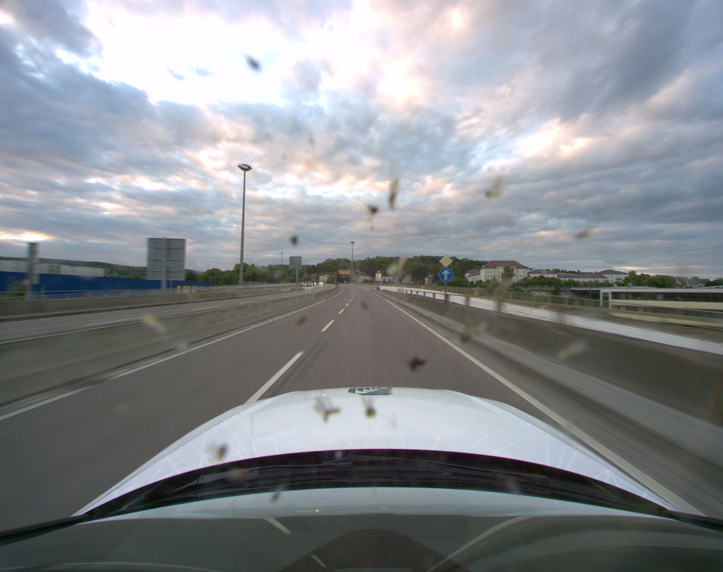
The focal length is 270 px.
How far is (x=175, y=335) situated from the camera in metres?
7.85

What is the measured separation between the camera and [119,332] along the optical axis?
6123 mm

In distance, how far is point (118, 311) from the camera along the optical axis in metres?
15.6

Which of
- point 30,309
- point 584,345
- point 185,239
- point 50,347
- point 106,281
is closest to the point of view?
point 584,345

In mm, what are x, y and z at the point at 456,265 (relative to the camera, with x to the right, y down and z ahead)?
(3889, -796, 11755)

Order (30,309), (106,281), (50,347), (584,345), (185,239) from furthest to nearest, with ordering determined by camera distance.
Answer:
(106,281) > (185,239) > (30,309) > (50,347) > (584,345)

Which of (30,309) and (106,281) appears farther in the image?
(106,281)

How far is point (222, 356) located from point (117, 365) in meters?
1.82

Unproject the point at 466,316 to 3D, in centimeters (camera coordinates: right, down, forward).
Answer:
(338, 108, 917)

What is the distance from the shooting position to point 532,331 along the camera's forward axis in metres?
5.52

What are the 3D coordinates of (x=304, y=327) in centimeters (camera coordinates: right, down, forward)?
(-237, 161, 1033)

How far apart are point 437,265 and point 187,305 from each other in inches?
733

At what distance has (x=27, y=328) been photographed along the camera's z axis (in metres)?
9.27

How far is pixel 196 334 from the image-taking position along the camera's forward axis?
838 cm

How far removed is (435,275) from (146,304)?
19.2 meters

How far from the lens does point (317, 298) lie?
30.9 m

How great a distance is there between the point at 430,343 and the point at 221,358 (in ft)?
16.5

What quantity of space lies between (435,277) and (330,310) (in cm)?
779

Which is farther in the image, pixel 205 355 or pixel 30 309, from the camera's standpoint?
pixel 30 309

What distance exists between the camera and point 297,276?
66918 mm

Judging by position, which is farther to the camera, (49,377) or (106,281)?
(106,281)

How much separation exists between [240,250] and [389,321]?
65.4 meters

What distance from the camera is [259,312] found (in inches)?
552
